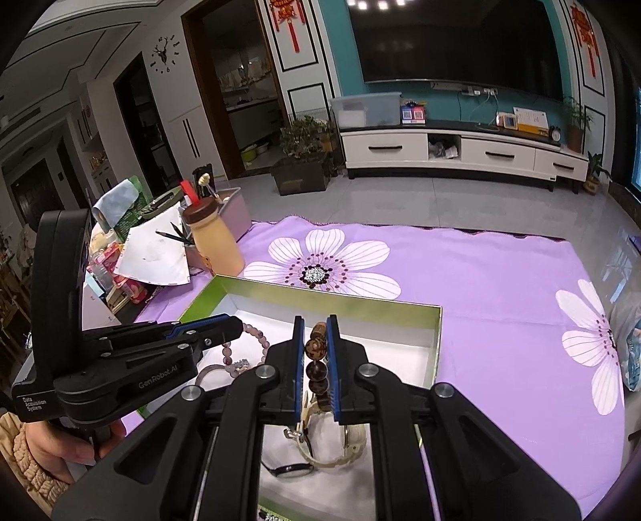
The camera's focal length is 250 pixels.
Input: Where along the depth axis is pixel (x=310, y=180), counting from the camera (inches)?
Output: 67.7 inches
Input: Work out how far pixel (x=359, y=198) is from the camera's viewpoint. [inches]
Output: 61.0 inches
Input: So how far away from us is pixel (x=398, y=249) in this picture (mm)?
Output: 390 millimetres
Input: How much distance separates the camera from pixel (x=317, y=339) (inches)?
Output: 4.8 inches
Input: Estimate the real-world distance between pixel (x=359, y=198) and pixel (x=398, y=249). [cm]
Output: 123.1 centimetres
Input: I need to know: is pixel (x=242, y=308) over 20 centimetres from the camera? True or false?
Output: true
